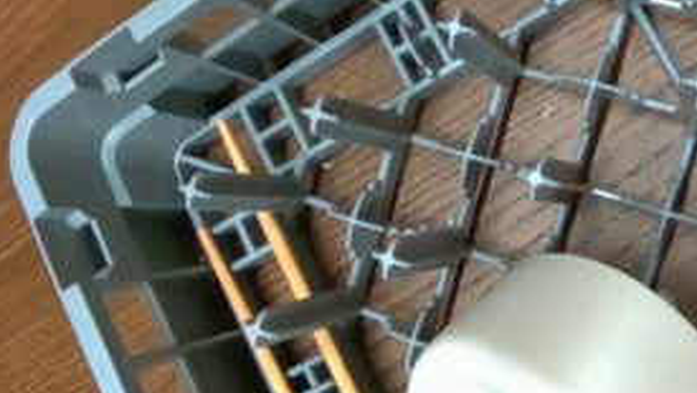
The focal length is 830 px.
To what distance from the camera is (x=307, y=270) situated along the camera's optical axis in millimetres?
346

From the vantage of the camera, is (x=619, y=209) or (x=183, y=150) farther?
(x=183, y=150)

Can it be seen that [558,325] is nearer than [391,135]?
Yes

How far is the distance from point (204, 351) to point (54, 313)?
12.6 centimetres

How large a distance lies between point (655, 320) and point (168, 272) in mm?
198

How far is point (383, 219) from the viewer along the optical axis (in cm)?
34.5

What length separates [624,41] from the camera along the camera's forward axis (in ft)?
1.009

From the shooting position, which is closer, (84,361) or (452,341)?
(452,341)

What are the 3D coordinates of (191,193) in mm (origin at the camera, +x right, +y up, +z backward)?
(-58, 1, -307)

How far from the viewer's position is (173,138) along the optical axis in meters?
0.360

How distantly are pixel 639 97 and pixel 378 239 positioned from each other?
11.7cm

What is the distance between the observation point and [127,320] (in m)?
0.327

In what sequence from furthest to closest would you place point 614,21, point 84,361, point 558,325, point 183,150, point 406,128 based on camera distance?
1. point 84,361
2. point 183,150
3. point 406,128
4. point 614,21
5. point 558,325

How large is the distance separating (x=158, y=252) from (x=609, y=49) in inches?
7.79

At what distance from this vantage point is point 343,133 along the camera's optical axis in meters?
0.299

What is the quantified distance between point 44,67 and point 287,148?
0.152 m

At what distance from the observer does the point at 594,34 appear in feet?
1.022

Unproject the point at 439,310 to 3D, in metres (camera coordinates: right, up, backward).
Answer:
(0.038, -0.047, -0.336)

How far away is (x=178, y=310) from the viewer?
1.105ft

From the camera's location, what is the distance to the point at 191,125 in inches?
14.26

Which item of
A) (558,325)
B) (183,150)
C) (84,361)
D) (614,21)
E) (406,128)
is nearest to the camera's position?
(558,325)

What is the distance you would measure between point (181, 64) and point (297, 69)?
0.185ft

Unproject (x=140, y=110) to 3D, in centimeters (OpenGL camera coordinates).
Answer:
(-8.2, 3.4, -33.1)
